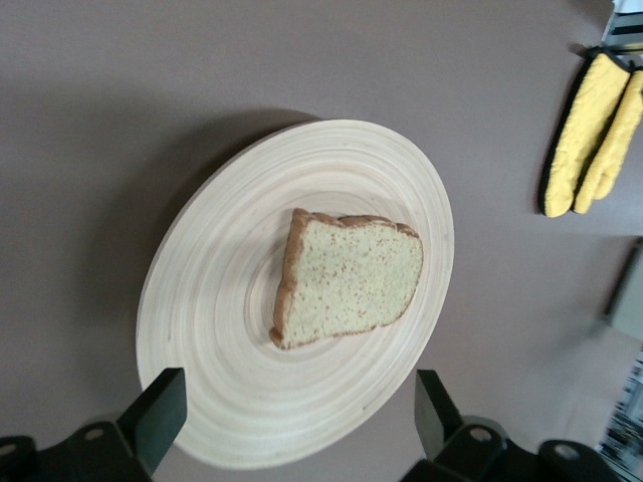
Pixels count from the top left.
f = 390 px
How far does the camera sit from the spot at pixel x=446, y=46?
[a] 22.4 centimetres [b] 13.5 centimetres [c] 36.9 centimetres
c
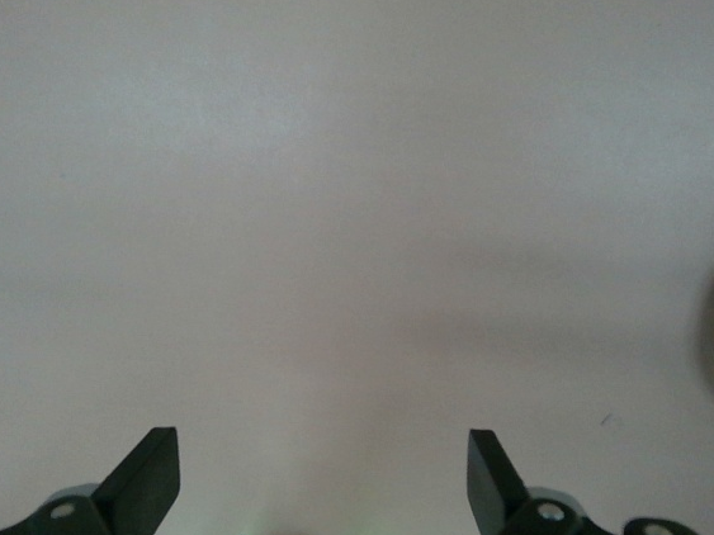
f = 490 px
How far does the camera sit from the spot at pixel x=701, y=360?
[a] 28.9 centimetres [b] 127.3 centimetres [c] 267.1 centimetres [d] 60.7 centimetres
d
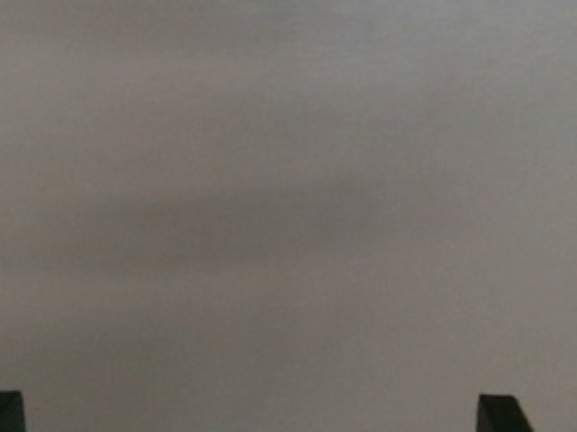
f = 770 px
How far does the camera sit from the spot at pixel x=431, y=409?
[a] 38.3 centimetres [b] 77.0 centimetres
a
